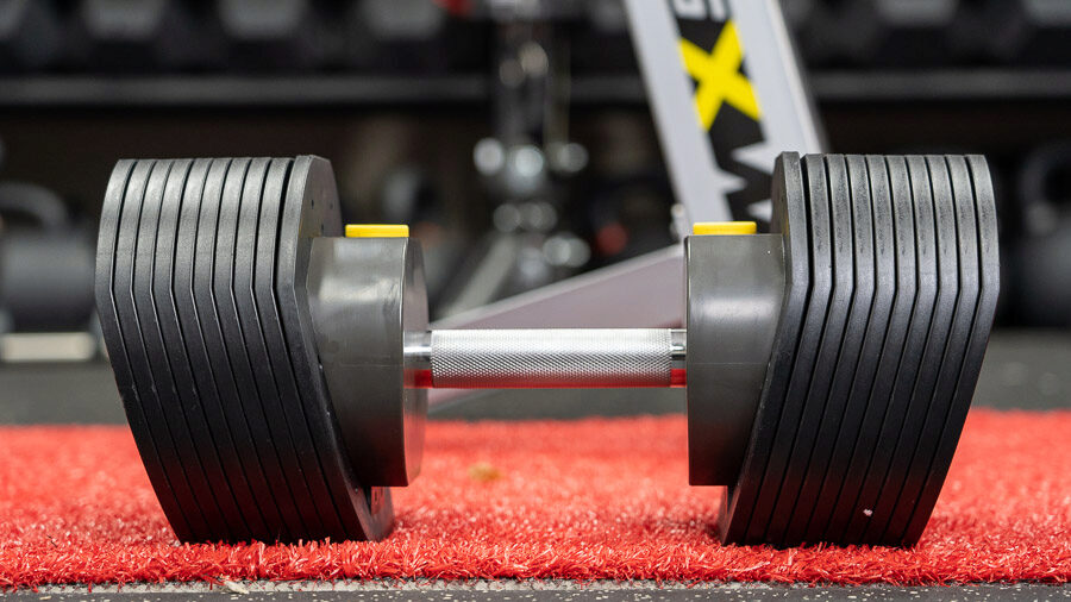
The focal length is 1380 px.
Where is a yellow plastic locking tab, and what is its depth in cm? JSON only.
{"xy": [724, 227], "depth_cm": 68.7}
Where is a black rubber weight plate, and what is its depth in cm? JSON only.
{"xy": [868, 351], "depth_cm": 63.4}
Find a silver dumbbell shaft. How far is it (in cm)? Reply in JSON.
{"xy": [547, 357], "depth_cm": 69.9}
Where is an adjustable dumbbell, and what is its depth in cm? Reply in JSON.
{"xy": [354, 346], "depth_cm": 65.6}
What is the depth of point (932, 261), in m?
0.634
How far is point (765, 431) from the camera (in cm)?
64.6
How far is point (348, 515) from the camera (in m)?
0.674
